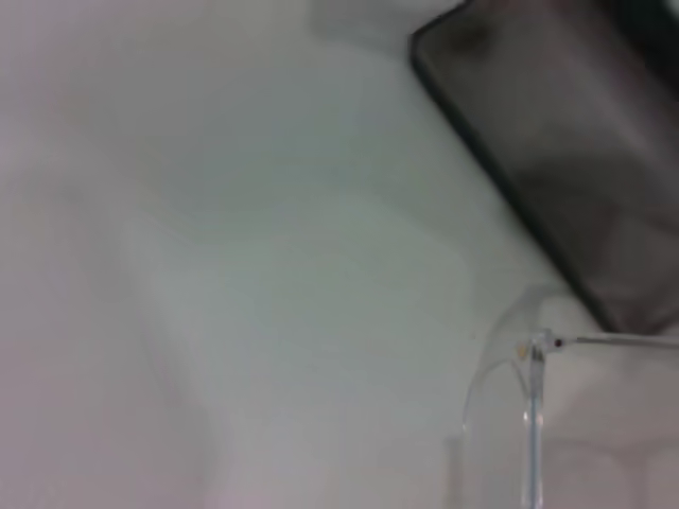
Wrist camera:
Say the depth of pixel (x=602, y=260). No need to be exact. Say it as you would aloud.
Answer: twenty-seven centimetres
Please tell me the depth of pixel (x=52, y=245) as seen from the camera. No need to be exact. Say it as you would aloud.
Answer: twenty-nine centimetres
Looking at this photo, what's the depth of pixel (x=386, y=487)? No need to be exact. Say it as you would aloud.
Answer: twenty-six centimetres
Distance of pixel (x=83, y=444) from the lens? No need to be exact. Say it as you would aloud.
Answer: twenty-seven centimetres
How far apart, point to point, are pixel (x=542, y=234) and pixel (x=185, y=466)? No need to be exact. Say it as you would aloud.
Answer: eighteen centimetres
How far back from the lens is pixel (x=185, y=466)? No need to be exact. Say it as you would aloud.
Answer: twenty-seven centimetres
